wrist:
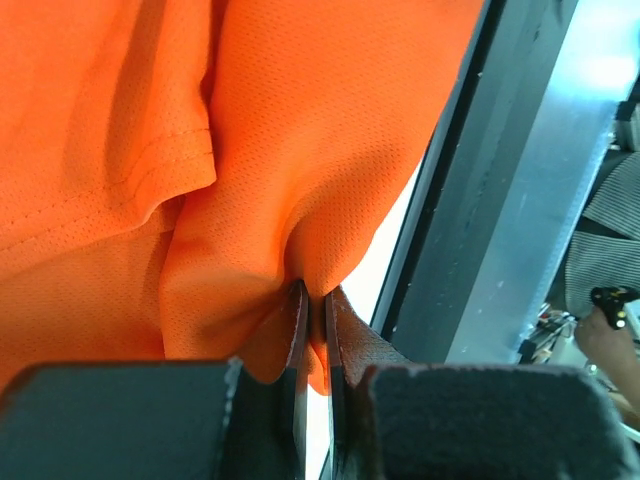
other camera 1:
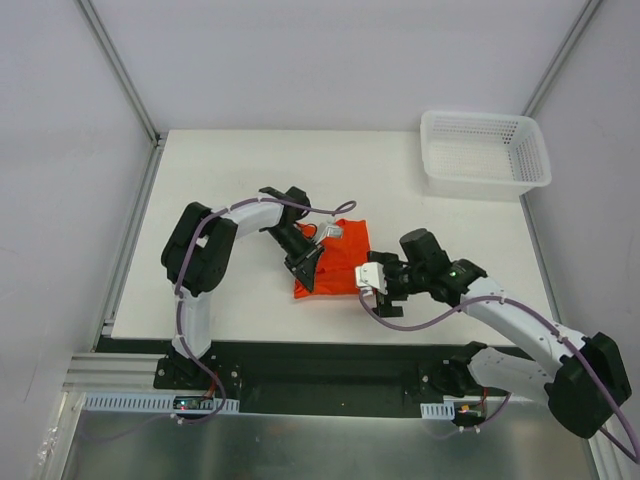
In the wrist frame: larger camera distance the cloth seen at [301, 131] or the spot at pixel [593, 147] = the spot at pixel [593, 147]
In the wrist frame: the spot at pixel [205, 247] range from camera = 11.7 cm
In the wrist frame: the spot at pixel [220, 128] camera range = 10.9 cm
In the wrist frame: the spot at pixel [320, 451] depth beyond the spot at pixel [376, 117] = 16.9 cm
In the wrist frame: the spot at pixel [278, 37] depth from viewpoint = 9.8 cm
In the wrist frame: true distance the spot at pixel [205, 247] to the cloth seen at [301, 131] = 4.4 cm
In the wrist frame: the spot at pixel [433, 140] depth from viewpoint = 25.5 cm
